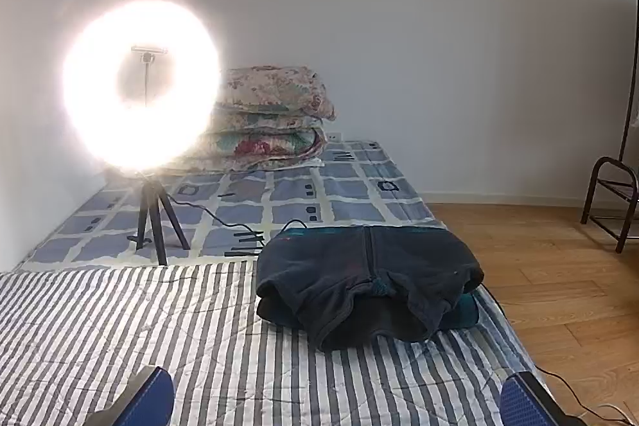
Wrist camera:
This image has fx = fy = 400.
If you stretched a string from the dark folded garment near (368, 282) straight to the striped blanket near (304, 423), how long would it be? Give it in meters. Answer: 0.232 m
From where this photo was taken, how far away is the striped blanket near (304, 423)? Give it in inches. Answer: 17.1 in
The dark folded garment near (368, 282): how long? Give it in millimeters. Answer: 348 mm
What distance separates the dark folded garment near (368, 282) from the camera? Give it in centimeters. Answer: 58.3 cm
